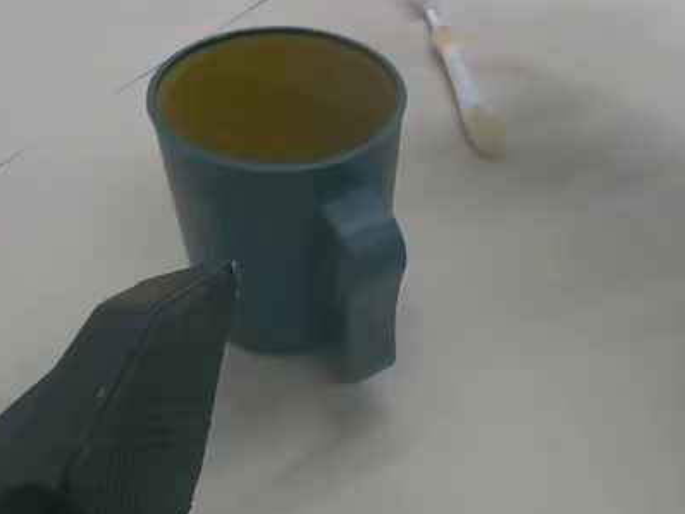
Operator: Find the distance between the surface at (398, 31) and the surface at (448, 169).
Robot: 5 inches or so.
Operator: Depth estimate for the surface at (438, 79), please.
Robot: 15 inches from the camera.
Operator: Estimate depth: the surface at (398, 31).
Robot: The surface at (398, 31) sits about 17 inches away.
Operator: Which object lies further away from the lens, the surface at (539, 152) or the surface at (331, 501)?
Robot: The more distant is the surface at (539, 152).
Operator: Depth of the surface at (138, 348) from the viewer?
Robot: Depth: 3 inches.
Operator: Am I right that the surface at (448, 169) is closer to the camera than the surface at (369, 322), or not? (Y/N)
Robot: N
